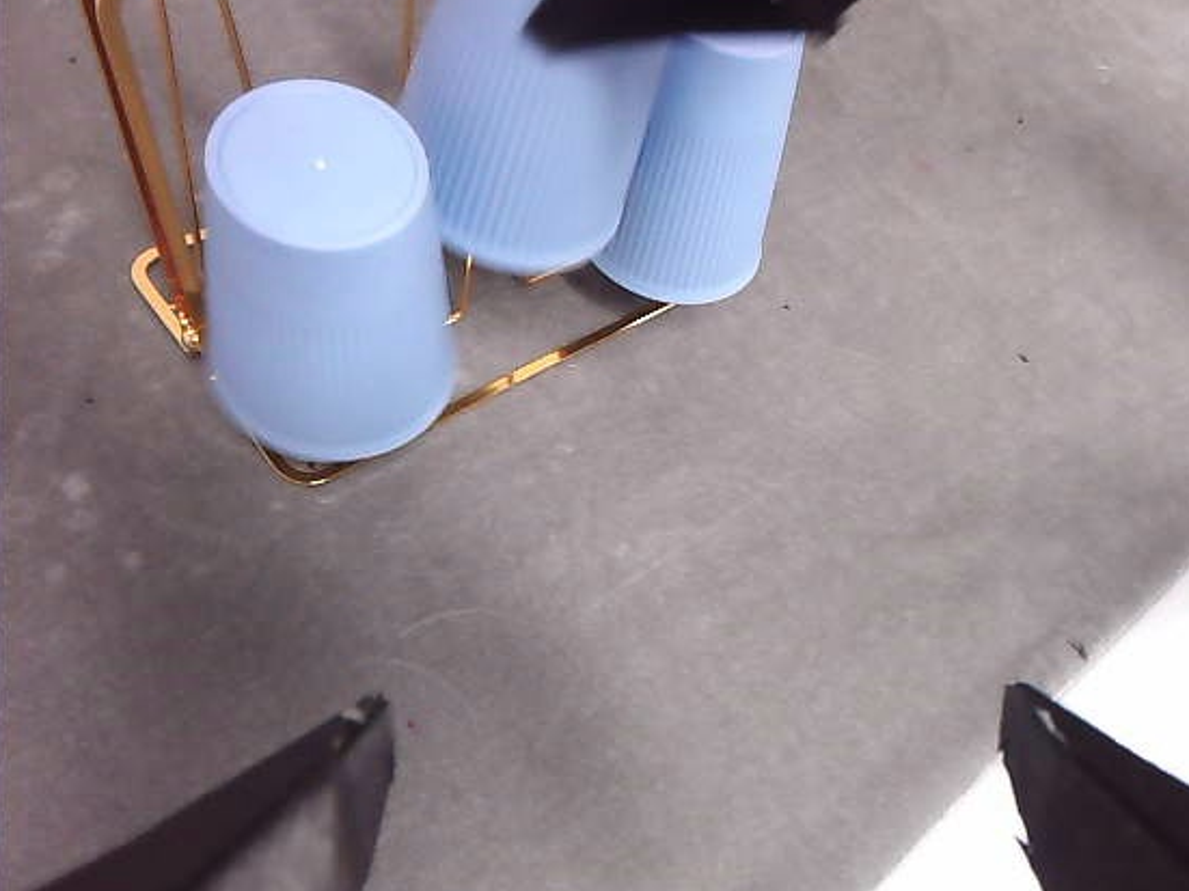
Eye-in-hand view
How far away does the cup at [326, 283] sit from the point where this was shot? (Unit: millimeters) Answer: 266 millimeters.
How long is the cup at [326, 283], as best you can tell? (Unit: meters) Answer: 0.117 meters.
